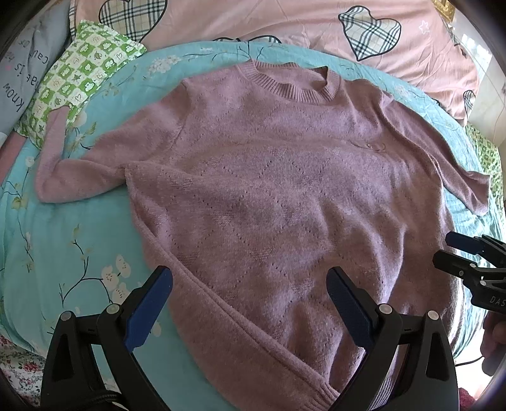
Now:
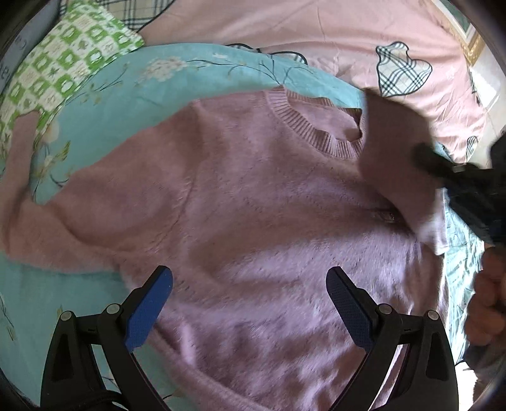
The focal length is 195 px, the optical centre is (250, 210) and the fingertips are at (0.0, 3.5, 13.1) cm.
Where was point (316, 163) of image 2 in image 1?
[279, 104]
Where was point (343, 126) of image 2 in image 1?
[309, 80]
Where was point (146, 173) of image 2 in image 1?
[151, 125]
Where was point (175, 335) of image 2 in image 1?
[155, 221]
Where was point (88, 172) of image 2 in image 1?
[111, 133]
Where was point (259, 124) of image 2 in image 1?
[233, 86]
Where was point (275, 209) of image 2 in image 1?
[244, 136]
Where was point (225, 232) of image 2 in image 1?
[204, 150]
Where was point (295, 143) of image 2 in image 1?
[262, 95]
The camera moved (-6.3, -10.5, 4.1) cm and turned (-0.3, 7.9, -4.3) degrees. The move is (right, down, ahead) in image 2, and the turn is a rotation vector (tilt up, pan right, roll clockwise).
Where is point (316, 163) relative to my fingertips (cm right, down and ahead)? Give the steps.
In image 1: (279, 104)
Lens distortion: too large to triangulate
Estimated depth ≈ 23.8 cm
Right of the camera ≈ 8.7 cm
Down from the camera ≈ -6.2 cm
From the fingertips = (right, down, depth) − fingertips = (8.7, -6.2, 23.8) − (0.0, 3.5, 13.1) = (8.7, -9.7, 10.7) cm
Is that point where the fingertips would close? no
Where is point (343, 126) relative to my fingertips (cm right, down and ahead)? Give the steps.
In image 1: (309, 80)
Lens distortion: significant, but it mostly cancels in the depth
With the camera's turn undone = (309, 80) rotated by (0.3, -7.9, 4.3) degrees = (290, 87)
Shift in x = 290 − 343 = -53 px
Pixels from centre = 290 − 250 = 40 px
Depth = (focal length × move right − pixels from centre × move ahead) ÷ shift = (195 × (-6.3) − 40 × 4.1) ÷ (-53) = (-1228.5 − 164) ÷ (-53) = -1392.5 ÷ (-53) = 26.3 cm
Right of the camera ≈ 14.8 cm
Down from the camera ≈ -13.4 cm
From the fingertips = (right, down, depth) − fingertips = (14.8, -13.4, 26.3) − (0.0, 3.5, 13.1) = (14.8, -16.9, 13.2) cm
Is that point where the fingertips would close? no
